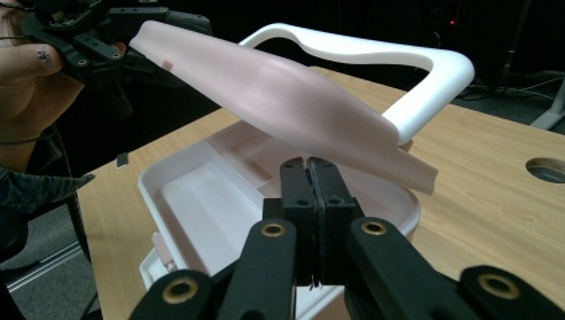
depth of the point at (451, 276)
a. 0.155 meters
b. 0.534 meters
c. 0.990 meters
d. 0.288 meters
d.
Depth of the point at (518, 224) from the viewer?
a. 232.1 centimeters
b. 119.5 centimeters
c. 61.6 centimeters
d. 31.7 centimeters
d.
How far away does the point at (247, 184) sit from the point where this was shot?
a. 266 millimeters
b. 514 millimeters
a.
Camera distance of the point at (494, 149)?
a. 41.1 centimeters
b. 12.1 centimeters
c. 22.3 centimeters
a.
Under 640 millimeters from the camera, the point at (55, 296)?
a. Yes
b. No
b.
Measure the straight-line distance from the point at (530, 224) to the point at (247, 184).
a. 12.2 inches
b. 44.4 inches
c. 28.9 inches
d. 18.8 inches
a.
